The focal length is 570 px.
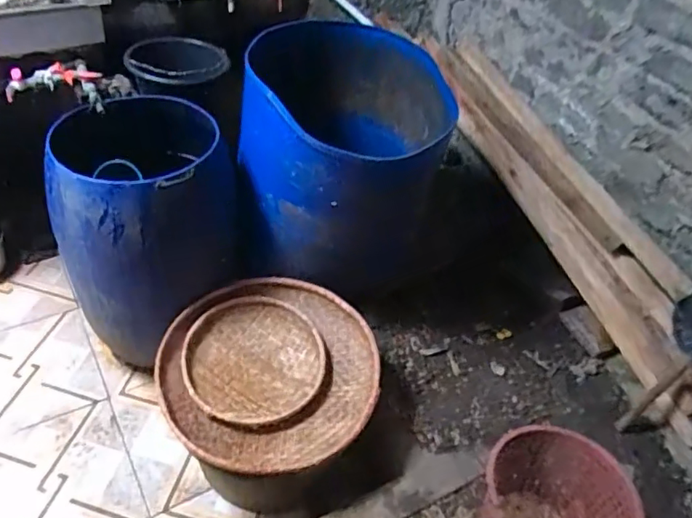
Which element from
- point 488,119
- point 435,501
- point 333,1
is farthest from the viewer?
point 333,1

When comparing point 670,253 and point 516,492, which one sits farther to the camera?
point 670,253

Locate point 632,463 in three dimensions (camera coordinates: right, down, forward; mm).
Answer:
(755, 544, 1601)

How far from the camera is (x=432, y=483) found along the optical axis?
4.727 ft

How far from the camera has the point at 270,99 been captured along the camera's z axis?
1355mm

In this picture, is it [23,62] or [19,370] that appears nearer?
[23,62]

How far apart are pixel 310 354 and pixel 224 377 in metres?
0.236

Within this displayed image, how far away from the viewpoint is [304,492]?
150.3 centimetres

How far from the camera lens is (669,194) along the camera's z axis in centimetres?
156.5

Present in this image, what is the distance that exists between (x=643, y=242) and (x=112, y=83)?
5.032ft

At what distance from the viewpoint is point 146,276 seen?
1.436 meters

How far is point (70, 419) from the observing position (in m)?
1.593

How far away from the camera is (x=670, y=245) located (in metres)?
1.597

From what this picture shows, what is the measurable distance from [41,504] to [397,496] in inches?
36.08

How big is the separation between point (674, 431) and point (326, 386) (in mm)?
964

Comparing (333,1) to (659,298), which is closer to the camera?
(659,298)

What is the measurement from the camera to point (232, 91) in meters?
1.588

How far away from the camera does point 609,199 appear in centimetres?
170.5

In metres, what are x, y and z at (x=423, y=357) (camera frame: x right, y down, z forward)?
(0.224, 0.291, 1.715)

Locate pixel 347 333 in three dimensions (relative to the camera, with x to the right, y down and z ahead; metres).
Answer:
(0.001, 0.200, 1.542)

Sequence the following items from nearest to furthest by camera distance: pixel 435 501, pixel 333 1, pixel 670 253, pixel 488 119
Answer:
pixel 435 501 → pixel 670 253 → pixel 488 119 → pixel 333 1

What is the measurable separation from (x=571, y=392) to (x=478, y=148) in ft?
2.782

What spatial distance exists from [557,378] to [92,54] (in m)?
1.627
